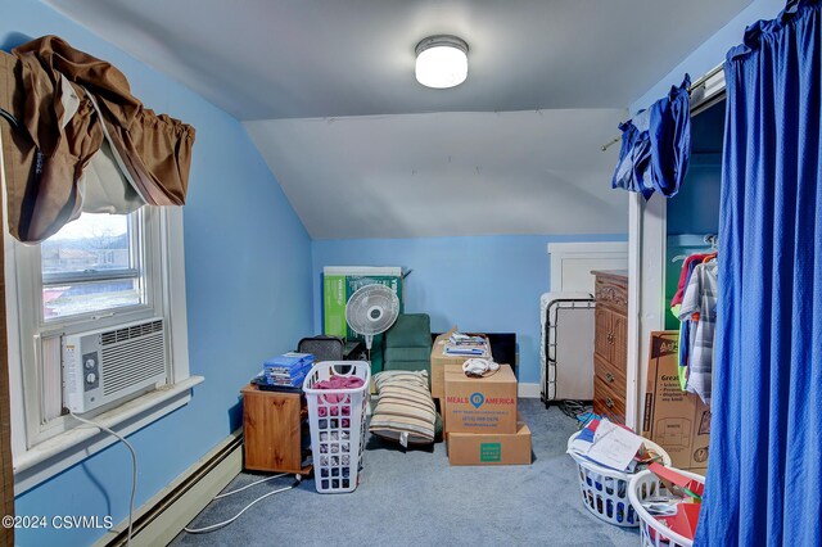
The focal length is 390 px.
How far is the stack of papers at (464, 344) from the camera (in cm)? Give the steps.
Opposite edges: (444, 344), (489, 346)
Actual size ≈ 34.5 cm
Apparent size = √((489 − 444)² + (346 − 344)²) = 45 px
Depth = focal length × actual size / apparent size = 390 × 34.5 / 45 = 299.0 cm
